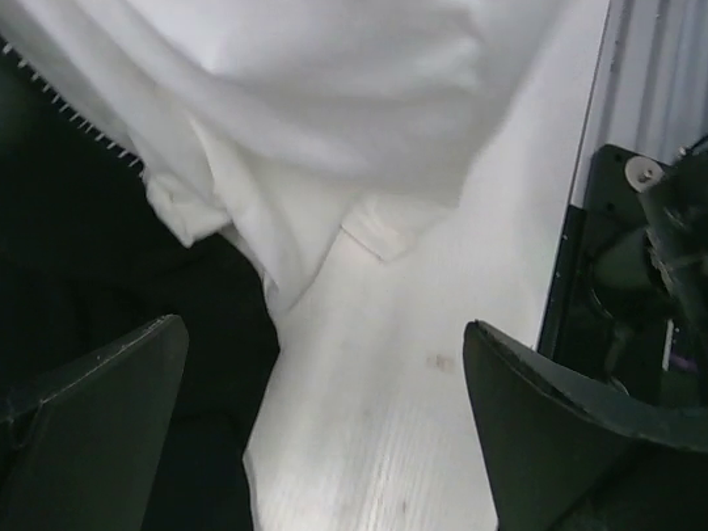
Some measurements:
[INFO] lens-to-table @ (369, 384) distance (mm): 310
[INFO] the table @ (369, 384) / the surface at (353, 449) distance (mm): 38
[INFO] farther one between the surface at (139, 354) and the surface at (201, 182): surface at (201, 182)
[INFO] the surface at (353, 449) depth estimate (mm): 299
